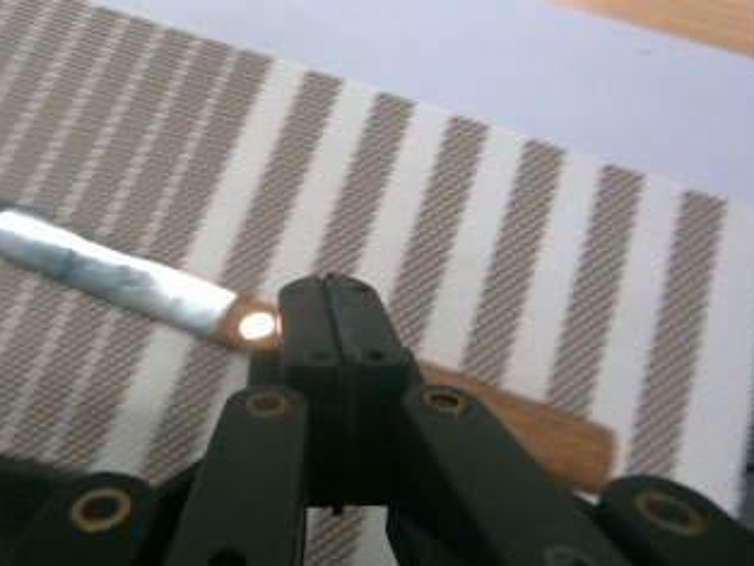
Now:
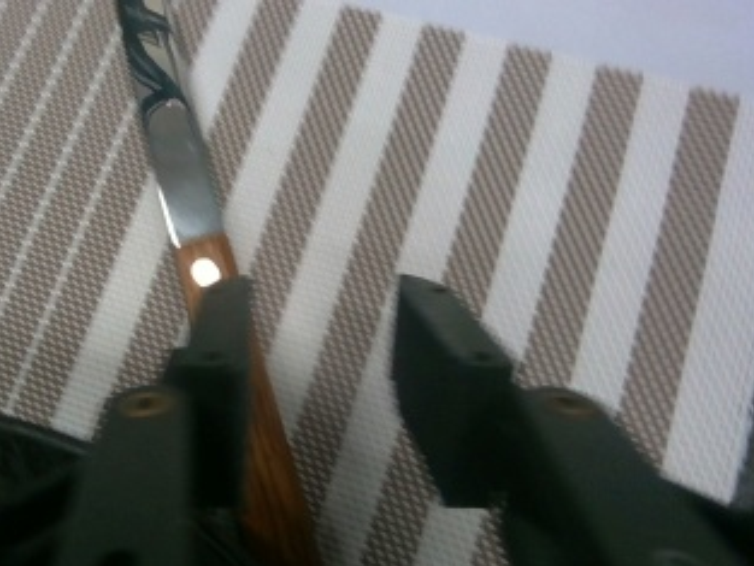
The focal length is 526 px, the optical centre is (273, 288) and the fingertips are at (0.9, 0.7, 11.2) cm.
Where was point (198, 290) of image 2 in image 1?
[248, 342]
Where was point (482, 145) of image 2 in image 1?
[503, 229]
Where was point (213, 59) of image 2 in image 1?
[258, 133]
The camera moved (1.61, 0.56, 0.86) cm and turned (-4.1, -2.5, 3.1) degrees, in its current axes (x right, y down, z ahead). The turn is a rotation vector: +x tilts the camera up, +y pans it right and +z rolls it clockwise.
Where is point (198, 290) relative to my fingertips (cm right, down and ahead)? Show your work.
Match in image 1: (248, 342)
Lens distortion: small
Corrected for the turn = (248, 342) rotated by (4.1, 2.5, -3.1) degrees = (273, 305)
Disparity in x = 273 − 198 = 75 px
Pixels from centre = 273 − 273 = 0 px
Depth = (focal length × move right − pixels from centre × move ahead) ÷ disparity = (526 × 1.61 − 0 × 0.86) ÷ 75 = (846.86 − 0) ÷ 75 = 846.86 ÷ 75 = 11.3 cm
Right of the camera = (x − centre x) × depth ÷ focal length = (198 − 273) × 11.3 ÷ 526 = -1.6 cm
Down from the camera = (y − centre y) × depth ÷ focal length = (290 − 288) × 11.3 ÷ 526 = 0.0 cm
From the fingertips = (right, down, depth) − fingertips = (-1.6, 0.0, 11.3) − (0.9, 0.7, 11.2) = (-2.5, -0.7, 0.1) cm
Is that point where the fingertips would close? maybe
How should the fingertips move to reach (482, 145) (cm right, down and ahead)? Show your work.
Match in image 1: (503, 229)
Lens distortion: small
Corrected for the turn = (503, 229) rotated by (4.1, 2.5, -3.1) degrees = (529, 175)
Disparity in x = 529 − 482 = 47 px
Pixels from centre = 529 − 273 = 256 px
Depth = (focal length × move right − pixels from centre × move ahead) ÷ disparity = (526 × 1.61 − 256 × 0.86) ÷ 47 = (846.86 − 220.16) ÷ 47 = 626.7 ÷ 47 = 13.3 cm
Right of the camera = (x − centre x) × depth ÷ focal length = (482 − 273) × 13.3 ÷ 526 = 5.3 cm
Down from the camera = (y − centre y) × depth ÷ focal length = (145 − 288) × 13.3 ÷ 526 = -3.6 cm
From the fingertips = (right, down, depth) − fingertips = (5.3, -3.6, 13.3) − (0.9, 0.7, 11.2) = (4.4, -4.3, 2.1) cm
Is that point where the fingertips would close? no
